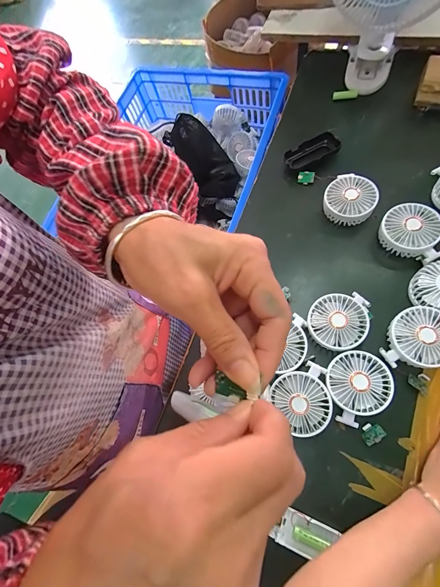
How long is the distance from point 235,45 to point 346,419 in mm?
1401

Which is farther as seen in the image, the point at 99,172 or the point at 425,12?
the point at 425,12

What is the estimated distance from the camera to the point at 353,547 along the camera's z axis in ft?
0.997

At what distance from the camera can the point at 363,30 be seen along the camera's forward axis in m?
0.517

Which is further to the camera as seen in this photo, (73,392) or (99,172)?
(73,392)

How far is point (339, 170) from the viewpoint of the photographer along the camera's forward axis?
541 millimetres

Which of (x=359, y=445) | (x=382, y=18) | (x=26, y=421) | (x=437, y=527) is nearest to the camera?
(x=26, y=421)

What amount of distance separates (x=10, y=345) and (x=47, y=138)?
0.160 metres

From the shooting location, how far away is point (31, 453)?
0.234m

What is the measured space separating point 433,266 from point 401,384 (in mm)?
184

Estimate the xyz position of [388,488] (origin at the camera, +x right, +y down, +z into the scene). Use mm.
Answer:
(233, 270, 398)

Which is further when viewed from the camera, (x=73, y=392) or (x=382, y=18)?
(x=382, y=18)

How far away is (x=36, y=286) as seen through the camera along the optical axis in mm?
213

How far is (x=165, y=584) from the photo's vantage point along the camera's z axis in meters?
0.088

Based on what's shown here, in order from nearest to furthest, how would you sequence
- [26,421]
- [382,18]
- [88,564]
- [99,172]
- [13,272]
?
[88,564] → [99,172] → [13,272] → [26,421] → [382,18]

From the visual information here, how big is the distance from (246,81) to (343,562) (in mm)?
965

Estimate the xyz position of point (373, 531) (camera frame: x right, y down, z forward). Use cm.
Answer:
(16.8, 26.1, 31.4)

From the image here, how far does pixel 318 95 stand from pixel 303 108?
0.060 m

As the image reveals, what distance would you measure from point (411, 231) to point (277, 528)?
48.7 centimetres

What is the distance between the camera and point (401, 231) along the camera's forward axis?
46.8 centimetres

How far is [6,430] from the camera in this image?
0.197 metres

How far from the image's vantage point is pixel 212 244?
0.156m

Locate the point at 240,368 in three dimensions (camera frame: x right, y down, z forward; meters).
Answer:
(0.011, 0.041, 0.157)
